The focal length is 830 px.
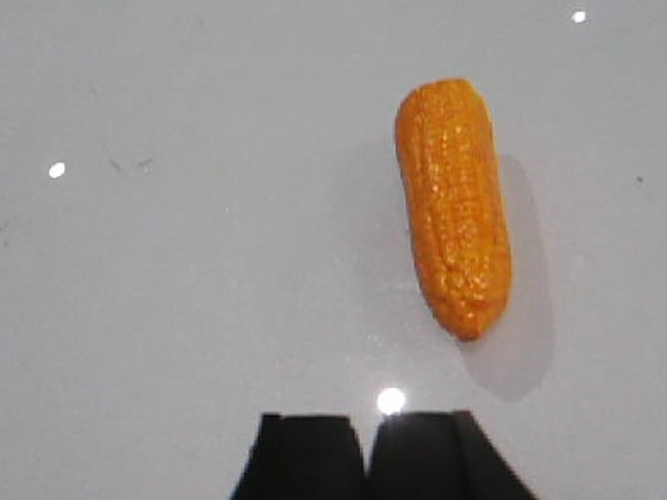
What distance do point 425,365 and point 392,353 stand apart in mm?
16

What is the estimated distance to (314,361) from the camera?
36.1 cm

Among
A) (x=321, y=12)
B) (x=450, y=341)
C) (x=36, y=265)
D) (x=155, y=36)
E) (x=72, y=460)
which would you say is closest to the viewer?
(x=450, y=341)

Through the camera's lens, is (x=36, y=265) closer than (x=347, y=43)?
Yes

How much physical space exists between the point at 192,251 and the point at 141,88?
0.543 feet

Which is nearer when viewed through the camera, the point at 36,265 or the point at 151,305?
the point at 151,305

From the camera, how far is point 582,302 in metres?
0.334

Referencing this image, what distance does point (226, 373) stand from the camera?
0.373 m

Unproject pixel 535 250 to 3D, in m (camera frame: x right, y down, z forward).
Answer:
(0.087, 0.000, 0.358)

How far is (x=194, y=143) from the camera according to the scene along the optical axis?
1.611ft

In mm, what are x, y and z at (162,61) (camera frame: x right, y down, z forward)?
(-114, -125, 561)

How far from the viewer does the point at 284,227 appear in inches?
16.57

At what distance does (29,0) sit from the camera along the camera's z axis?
69.0cm

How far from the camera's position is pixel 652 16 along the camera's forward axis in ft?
1.397

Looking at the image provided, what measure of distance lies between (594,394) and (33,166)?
1.240ft

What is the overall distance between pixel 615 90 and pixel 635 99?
0.46 inches

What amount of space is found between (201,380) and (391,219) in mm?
116

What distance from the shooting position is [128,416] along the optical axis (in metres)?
0.377

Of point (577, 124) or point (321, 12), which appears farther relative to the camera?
point (321, 12)

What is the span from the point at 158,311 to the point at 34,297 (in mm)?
82

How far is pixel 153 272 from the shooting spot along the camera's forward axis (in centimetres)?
43.2

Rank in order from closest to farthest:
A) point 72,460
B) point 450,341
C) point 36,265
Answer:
point 450,341 → point 72,460 → point 36,265

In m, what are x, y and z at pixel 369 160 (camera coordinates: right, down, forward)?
(0.018, -0.047, 0.431)
